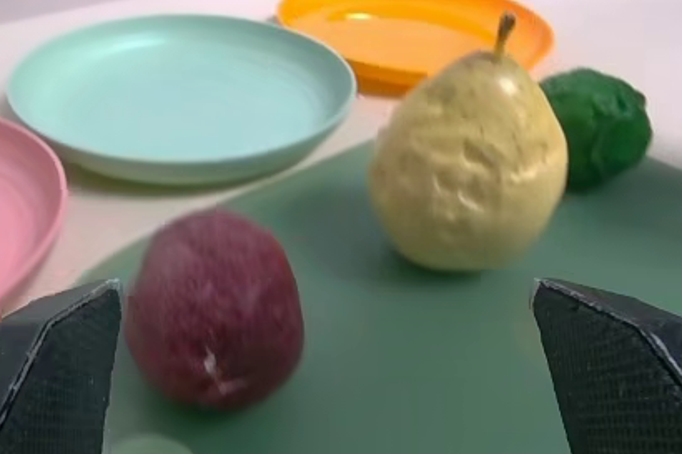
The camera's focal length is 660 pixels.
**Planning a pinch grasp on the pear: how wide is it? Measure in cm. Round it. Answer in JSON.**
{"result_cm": 7}

